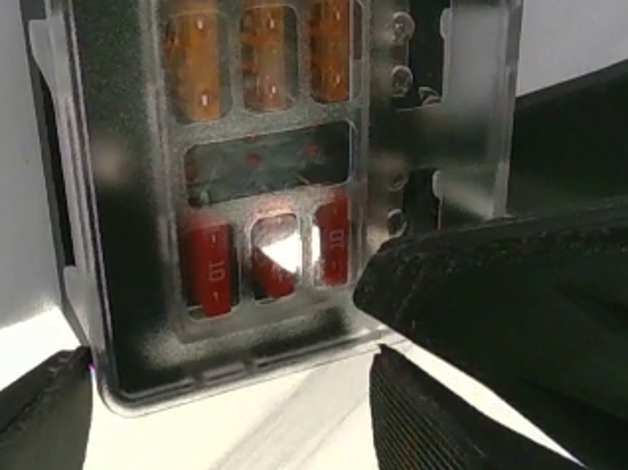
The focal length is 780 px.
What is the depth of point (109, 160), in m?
0.12
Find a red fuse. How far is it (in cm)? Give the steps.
Pixel: (334, 216)
Endpoints: (331, 200), (331, 285)
Size in the image = 285 − 200 = 85 px
True size ≈ 1.6 cm
Depth = focal length × true size / size in the image = 780 × 1.6 / 85 = 14.7 cm
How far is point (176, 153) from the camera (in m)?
0.13
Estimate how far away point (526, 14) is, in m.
0.19
